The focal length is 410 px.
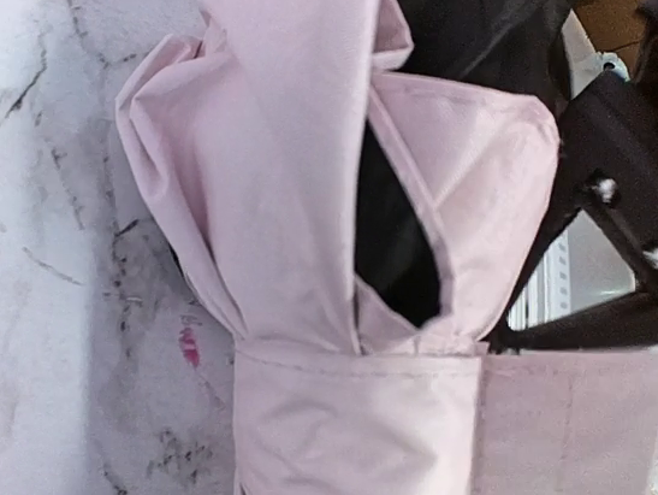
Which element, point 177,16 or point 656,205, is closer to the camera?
point 656,205

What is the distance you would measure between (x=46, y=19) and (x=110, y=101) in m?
0.03

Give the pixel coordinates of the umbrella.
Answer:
(318, 195)

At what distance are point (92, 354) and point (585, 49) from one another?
2.462 ft

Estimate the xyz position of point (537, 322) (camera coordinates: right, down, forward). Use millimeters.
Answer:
(124, 44, 217)

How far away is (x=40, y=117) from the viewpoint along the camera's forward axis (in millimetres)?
70

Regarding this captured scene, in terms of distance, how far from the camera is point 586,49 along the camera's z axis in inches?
21.27

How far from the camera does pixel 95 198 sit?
78 mm

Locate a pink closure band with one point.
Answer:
(439, 437)

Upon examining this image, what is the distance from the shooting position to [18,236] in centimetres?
6.6

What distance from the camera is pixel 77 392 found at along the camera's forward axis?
0.229 ft

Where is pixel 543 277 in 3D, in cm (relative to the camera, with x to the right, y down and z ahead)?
(13.4, 1.9, 23.0)

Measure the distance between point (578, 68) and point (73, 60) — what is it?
578 millimetres

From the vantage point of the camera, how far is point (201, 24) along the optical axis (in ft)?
0.32

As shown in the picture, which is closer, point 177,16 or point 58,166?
point 58,166

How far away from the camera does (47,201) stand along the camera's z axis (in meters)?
0.07

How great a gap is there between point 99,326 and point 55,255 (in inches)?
0.68

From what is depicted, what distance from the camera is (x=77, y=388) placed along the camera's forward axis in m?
0.07
